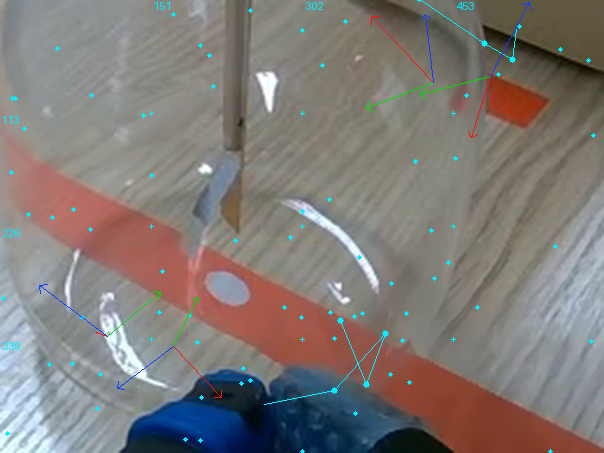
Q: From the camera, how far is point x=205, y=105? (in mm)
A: 144
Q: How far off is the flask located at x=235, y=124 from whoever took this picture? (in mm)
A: 146
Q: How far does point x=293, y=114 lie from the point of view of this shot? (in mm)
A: 152
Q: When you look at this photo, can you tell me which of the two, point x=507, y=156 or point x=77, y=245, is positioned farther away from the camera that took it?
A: point x=507, y=156
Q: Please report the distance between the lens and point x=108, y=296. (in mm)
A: 165
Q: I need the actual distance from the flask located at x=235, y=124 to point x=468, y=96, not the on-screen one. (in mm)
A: 48
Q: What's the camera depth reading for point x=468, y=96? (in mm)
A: 173
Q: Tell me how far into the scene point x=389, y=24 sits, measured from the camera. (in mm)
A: 154
